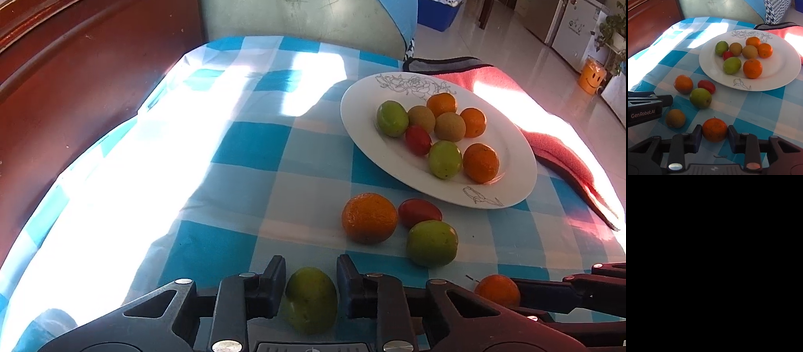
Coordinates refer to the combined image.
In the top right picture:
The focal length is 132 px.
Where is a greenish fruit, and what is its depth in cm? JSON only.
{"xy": [700, 98], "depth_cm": 18.4}
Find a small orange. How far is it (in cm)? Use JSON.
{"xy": [714, 130], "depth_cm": 13.1}
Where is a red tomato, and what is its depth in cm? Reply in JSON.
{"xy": [706, 86], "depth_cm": 20.3}
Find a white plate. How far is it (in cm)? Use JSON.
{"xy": [779, 61], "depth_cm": 22.5}
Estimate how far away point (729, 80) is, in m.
0.20
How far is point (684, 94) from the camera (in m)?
0.22
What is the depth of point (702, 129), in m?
0.14
